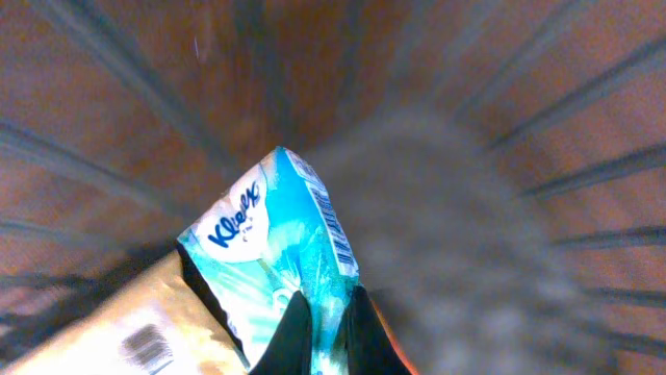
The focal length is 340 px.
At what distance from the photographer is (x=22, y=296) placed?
0.17 meters

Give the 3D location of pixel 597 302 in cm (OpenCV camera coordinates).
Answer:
(15.4, 6.7, 19.6)

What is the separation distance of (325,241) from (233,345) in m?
0.11

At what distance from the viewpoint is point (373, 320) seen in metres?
0.08

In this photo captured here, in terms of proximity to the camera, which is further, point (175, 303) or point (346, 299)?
point (175, 303)

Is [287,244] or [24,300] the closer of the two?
[287,244]

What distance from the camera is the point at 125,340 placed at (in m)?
0.15

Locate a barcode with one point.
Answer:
(149, 347)

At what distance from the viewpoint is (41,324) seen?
16.9 cm

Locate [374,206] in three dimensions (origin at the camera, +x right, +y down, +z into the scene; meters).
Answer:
(0.023, 0.011, 0.201)

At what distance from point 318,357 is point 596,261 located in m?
0.20

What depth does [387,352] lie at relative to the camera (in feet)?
0.21

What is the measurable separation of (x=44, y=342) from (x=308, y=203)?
0.17 m

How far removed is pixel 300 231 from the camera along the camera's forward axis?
0.10 metres

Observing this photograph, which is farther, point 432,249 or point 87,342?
point 432,249

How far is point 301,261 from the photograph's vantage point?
9.9 centimetres

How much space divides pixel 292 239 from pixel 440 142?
0.438 ft

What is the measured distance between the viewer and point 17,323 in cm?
16.9
